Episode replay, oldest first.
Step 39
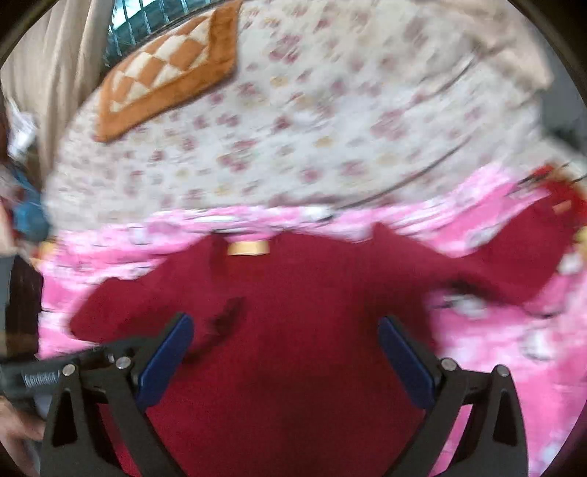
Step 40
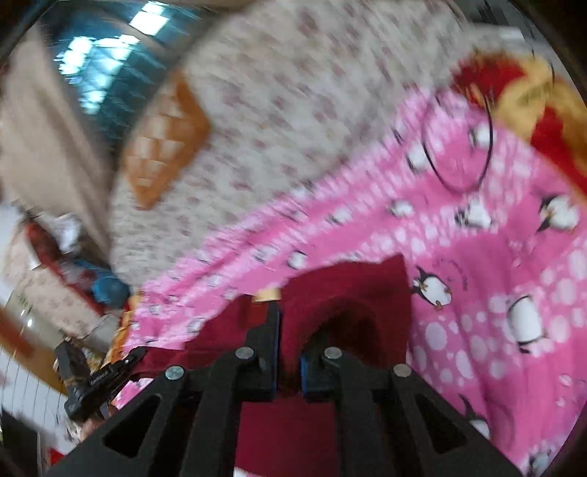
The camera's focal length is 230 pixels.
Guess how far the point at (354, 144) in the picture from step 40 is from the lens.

I'd say 38.5 cm.

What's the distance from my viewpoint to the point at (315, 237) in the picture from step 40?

Approximately 38.0 cm.

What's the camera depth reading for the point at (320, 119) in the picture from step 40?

The camera is 41.0 cm from the point at (320, 119) in the picture from step 40.

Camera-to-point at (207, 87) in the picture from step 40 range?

About 43.5 cm from the camera.

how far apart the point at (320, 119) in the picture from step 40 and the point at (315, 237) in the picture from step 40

About 25.6 cm apart.

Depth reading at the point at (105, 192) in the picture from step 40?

79.3 cm.

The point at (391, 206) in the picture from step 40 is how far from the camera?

Around 28.9 cm.

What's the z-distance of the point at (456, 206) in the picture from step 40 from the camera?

The camera is 20.7 cm from the point at (456, 206) in the picture from step 40.

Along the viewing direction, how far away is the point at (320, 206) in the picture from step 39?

The point at (320, 206) in the picture from step 39 sits about 30.4 cm away.

